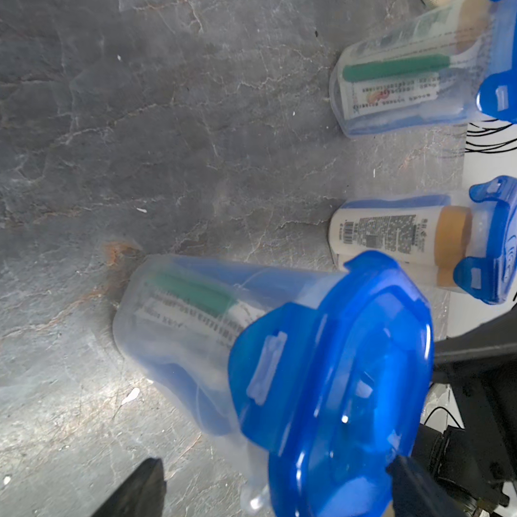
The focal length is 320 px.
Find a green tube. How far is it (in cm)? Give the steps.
Position in the image: (395, 70)
Edges: (342, 74), (450, 60)
Apparent size = √((450 - 342)² + (74 - 60)²) = 109 px
Actual size ≈ 8.6 cm
Distance from the camera = focal length × actual size / apparent size = 320 × 8.6 / 109 = 25.2 cm
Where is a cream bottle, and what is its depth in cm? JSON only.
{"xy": [390, 235], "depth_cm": 27.1}
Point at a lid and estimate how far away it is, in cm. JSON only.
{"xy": [331, 393], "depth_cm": 8.6}
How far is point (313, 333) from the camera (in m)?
0.084
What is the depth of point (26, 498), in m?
0.163
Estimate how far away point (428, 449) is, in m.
0.455
